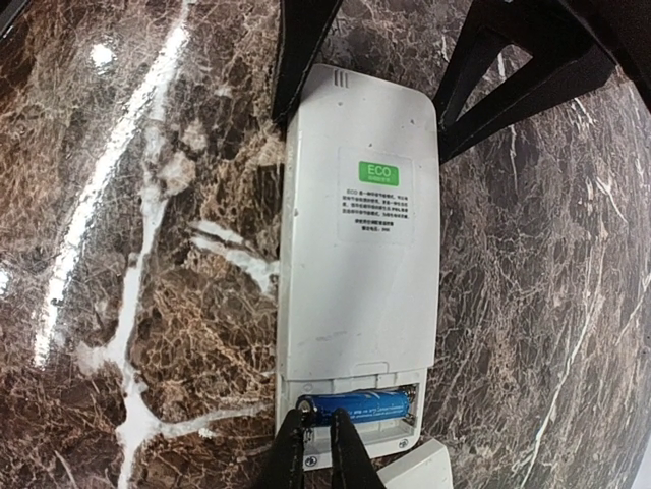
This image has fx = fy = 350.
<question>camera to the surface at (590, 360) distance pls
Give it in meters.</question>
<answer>About 0.186 meters.</answer>
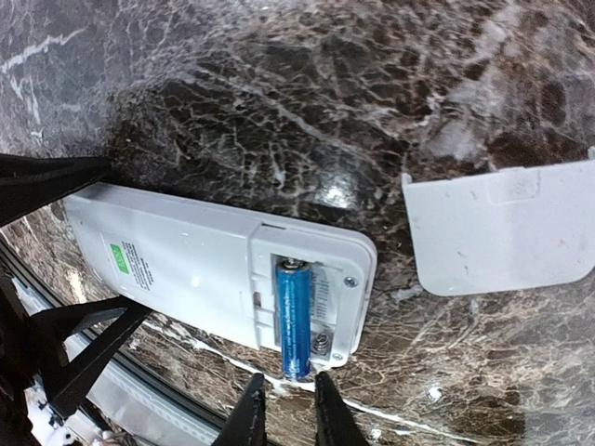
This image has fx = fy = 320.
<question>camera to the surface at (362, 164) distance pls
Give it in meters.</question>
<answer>About 0.083 meters.</answer>
